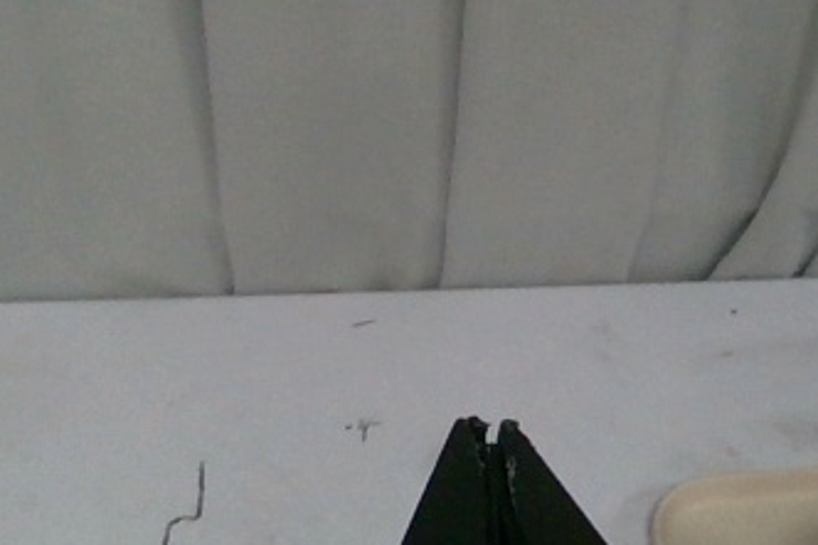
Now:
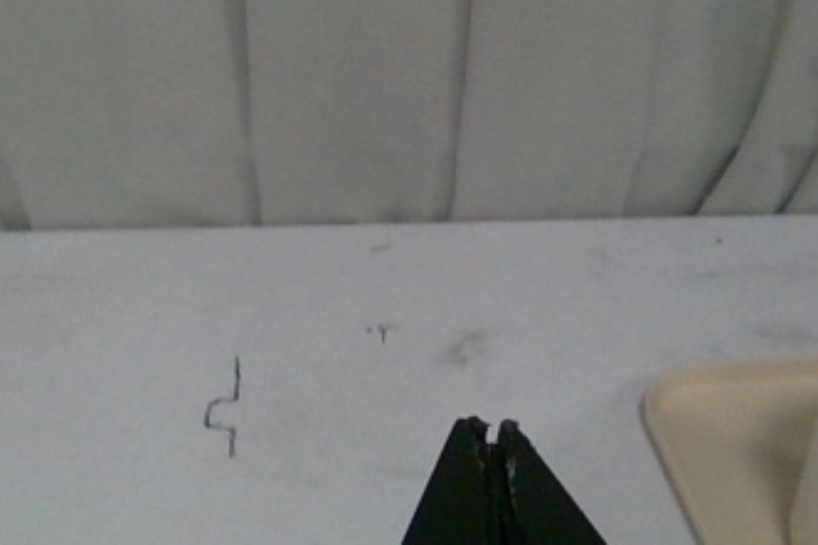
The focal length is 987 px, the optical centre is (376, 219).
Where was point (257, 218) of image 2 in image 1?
[229, 287]
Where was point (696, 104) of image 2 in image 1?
[709, 166]
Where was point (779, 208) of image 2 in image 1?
[799, 271]
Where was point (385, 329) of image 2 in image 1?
[366, 426]
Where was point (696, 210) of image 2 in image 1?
[708, 275]
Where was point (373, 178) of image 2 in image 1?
[354, 247]
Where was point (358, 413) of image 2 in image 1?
[333, 533]
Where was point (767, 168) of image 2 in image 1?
[787, 232]
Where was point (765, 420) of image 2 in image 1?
[788, 542]
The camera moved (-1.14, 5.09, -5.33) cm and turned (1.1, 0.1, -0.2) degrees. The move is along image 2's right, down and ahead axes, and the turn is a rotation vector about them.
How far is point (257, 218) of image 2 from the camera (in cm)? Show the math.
In image 1: (229, 287)
Lens distortion: small
With the camera's turn undone = (229, 287) rotated by (-1.1, -0.1, 0.2) degrees = (227, 306)
Parallax in y = 306 − 218 = 88 px
Pixels from centre = 306 − 219 = 87 px
Depth = (focal length × move down − pixels from centre × move ahead) ÷ parallax = (987 × 5.09 − 87 × (-5.33)) ÷ 88 = (5023.83 − (-463.71)) ÷ 88 = 5487.54 ÷ 88 = 62.4 cm
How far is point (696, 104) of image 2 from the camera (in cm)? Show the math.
In image 1: (709, 166)
Lens distortion: small
With the camera's turn undone = (709, 166) rotated by (-1.1, -0.1, 0.2) degrees = (707, 186)
Parallax in y = 186 − 104 = 82 px
Pixels from centre = 186 − 219 = -33 px
Depth = (focal length × move down − pixels from centre × move ahead) ÷ parallax = (987 × 5.09 − (-33) × (-5.33)) ÷ 82 = (5023.83 − 175.89) ÷ 82 = 4847.94 ÷ 82 = 59.1 cm
